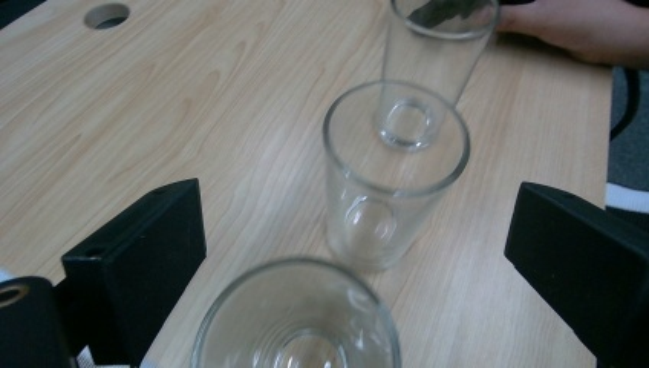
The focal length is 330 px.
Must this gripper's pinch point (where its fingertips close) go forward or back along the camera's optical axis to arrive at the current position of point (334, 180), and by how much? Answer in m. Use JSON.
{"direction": "forward", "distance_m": 0.033}

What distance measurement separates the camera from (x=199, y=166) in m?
0.267

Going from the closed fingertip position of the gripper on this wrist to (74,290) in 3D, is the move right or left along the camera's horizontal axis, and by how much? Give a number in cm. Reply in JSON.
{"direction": "left", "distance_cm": 5.5}

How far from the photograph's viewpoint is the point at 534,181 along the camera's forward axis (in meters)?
0.258

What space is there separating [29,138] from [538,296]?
1.355ft

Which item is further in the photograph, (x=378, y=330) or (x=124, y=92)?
(x=124, y=92)

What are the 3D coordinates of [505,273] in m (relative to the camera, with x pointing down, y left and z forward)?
(0.060, -0.121, 0.221)

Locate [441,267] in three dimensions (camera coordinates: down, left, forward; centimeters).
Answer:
(5.6, -7.9, 22.4)

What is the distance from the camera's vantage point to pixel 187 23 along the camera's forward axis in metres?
0.364

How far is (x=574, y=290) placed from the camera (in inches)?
2.86

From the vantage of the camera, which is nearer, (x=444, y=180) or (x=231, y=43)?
(x=444, y=180)

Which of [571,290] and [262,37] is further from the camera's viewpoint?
[262,37]

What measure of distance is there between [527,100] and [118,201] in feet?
1.171

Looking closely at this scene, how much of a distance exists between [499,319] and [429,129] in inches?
5.20

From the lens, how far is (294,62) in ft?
1.085

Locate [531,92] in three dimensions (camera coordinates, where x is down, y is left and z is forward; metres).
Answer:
(-0.085, -0.193, 0.307)

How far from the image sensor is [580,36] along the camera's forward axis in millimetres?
293

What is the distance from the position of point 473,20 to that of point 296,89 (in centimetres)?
15.6

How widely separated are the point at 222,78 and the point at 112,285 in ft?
0.954

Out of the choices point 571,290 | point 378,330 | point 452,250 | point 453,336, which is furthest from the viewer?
point 452,250

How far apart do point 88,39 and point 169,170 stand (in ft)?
0.695

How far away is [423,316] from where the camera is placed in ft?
0.683

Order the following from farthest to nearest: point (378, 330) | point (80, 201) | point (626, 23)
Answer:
point (626, 23), point (80, 201), point (378, 330)

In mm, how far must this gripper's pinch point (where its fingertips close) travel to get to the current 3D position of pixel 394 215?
37

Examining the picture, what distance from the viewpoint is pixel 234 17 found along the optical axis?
1.210 feet

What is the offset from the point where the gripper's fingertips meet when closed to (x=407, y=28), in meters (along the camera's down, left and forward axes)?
(-0.094, -0.037, 0.071)

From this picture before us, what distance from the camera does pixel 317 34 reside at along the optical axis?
352 millimetres
